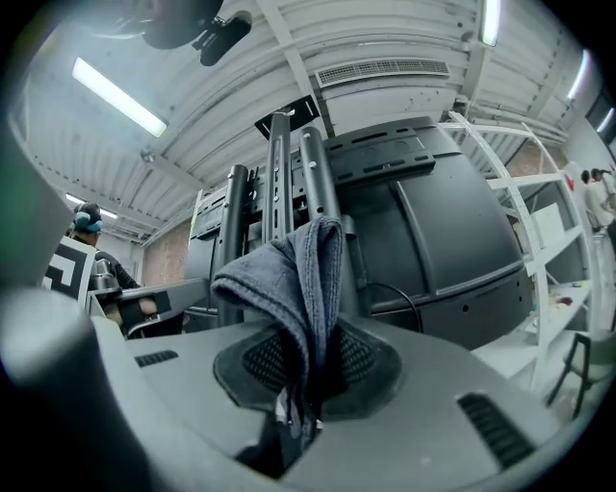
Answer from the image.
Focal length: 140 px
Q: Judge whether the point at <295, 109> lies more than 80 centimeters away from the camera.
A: No.
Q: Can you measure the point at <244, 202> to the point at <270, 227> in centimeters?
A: 11.6
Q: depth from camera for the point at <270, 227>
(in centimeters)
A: 29.5
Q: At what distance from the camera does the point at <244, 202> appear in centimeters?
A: 33.9
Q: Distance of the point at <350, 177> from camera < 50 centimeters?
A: Yes.
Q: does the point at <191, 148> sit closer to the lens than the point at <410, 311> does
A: No.
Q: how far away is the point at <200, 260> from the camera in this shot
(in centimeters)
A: 51.2
